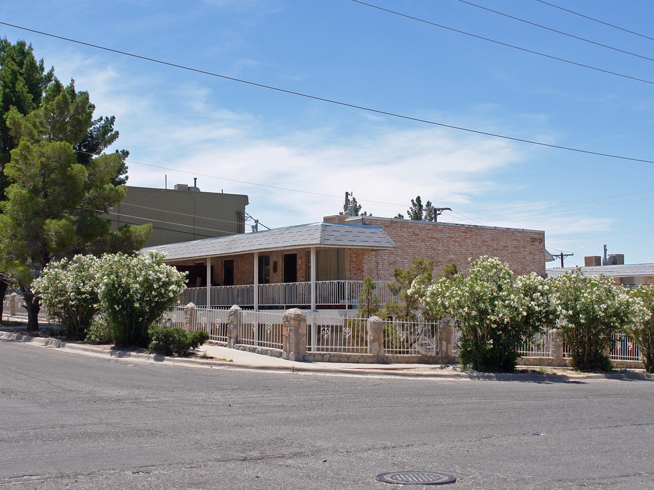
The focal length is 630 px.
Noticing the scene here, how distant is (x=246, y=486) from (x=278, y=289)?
19.8 meters

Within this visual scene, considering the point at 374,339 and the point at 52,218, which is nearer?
the point at 374,339

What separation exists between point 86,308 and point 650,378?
17.4 m

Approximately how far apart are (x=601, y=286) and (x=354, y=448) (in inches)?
492

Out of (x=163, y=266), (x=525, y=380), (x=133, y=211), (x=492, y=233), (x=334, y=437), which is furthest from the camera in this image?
(x=133, y=211)

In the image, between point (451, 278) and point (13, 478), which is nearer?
point (13, 478)

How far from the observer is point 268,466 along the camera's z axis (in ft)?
20.8

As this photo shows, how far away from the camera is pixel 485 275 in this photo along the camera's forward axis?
1626 cm

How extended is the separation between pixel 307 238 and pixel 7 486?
56.8ft

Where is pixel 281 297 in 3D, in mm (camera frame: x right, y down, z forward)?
(-1742, 2008, 24254)

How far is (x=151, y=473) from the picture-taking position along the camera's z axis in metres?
5.95

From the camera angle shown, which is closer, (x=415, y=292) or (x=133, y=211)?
(x=415, y=292)

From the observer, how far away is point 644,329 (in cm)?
1874

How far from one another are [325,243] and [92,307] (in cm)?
822

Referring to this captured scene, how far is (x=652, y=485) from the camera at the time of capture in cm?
593

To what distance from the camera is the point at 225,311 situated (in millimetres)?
20898

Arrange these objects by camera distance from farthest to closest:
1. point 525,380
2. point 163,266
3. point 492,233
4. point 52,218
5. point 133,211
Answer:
1. point 133,211
2. point 492,233
3. point 52,218
4. point 163,266
5. point 525,380

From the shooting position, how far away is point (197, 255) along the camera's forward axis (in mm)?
28404

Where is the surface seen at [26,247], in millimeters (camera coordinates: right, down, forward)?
(-11132, 90, 23400)

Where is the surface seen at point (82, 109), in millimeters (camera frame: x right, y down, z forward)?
(-9774, -5438, 25241)

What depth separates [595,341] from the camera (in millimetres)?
17624

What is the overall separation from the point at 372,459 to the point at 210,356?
1131cm

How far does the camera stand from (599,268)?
42146 millimetres
